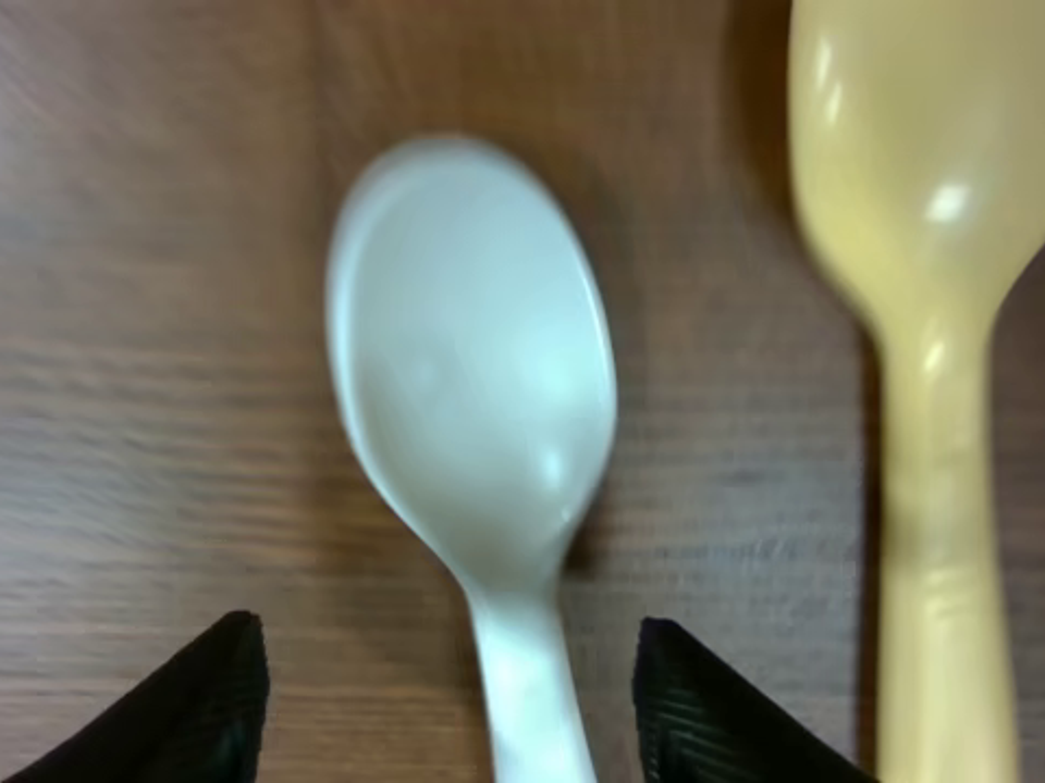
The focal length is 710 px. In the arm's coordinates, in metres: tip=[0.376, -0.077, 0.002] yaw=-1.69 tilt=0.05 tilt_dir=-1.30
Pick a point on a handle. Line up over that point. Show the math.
Handle: at (525, 666)
Going straight down, the gripper lands at: (444, 579)
Gap right in the image ≈ 0.011 m
Gap up in the image ≈ -0.009 m
Image right, in the arm's axes = (cos(yaw), sin(yaw)) = (cos(-1.69), sin(-1.69)) = (-0.119, -0.993)
Image up, in the arm's axes = (-sin(yaw), cos(yaw)) = (0.993, -0.119)
Move = gap right * image right + gap up * image up = 0.011 * (-0.119, -0.993) + (-0.009) * (0.993, -0.119) = (-0.010, -0.010) m
Goal = tip + move = (0.376, -0.077) + (-0.010, -0.010) = (0.366, -0.087) m
Length of the move = sqrt((-0.010)^2 + (-0.010)^2) = 0.014 m
Lined up before the move (within 0.02 m)? 0.014 < 0.02, so yes
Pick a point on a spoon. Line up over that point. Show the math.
Spoon: at (471, 366)
Going straight down, the gripper lands at: (444, 579)
Gap right in the image ≈ 0.002 m
Gap up in the image ≈ 0.039 m
Image right, in the arm's axes = (cos(yaw), sin(yaw)) = (cos(-1.69), sin(-1.69)) = (-0.119, -0.993)
Image up, in the arm's axes = (-sin(yaw), cos(yaw)) = (0.993, -0.119)
Move = gap right * image right + gap up * image up = 0.002 * (-0.119, -0.993) + 0.039 * (0.993, -0.119) = (0.038, -0.007) m
Goal = tip + move = (0.376, -0.077) + (0.038, -0.007) = (0.414, -0.084) m
Length of the move = sqrt(0.038^2 + (-0.007)^2) = 0.039 m
Lined up before the move (within 0.02 m)? 0.039 >= 0.02, so no
